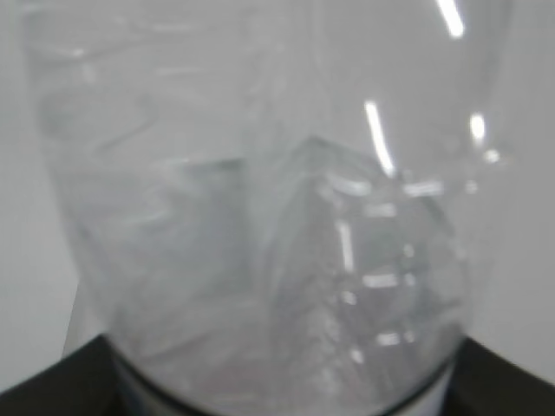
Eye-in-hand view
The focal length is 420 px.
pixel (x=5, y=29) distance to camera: 13.7 inches
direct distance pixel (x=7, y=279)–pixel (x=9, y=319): 1.3 inches
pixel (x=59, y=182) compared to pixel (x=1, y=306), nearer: pixel (x=1, y=306)
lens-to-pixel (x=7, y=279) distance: 13.7 inches
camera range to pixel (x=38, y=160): 15.2 inches
